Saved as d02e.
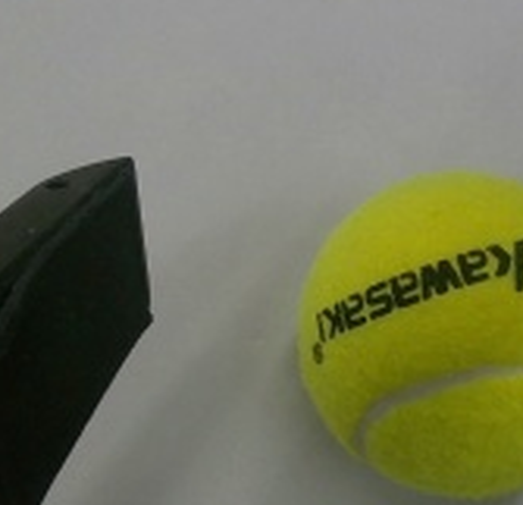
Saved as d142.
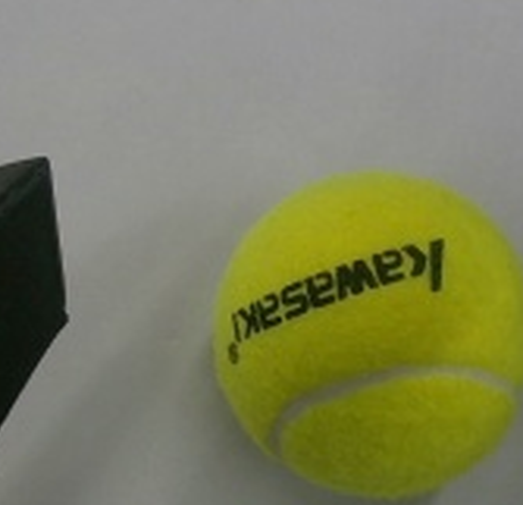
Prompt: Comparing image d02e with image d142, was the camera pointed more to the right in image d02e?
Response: no

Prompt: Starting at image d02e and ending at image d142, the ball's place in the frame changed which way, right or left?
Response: left

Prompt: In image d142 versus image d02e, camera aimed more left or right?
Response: right

